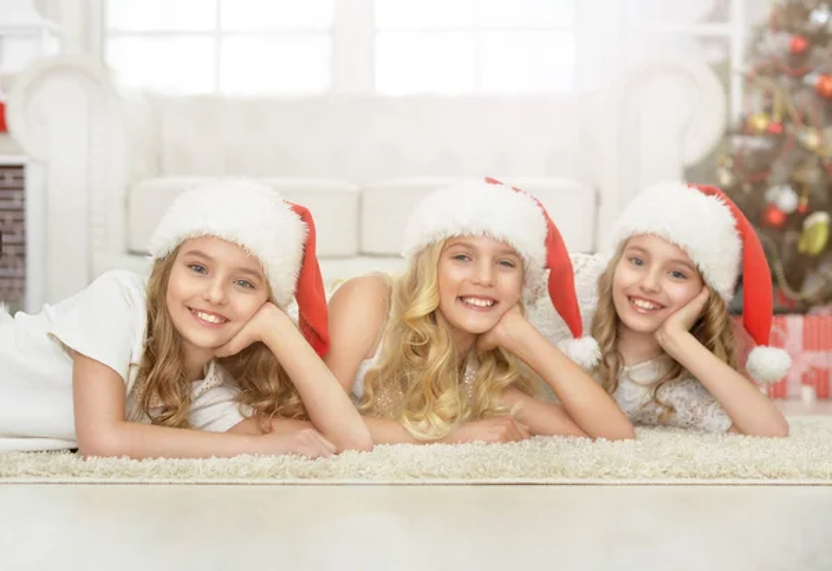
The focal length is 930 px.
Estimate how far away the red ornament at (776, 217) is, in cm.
305.7
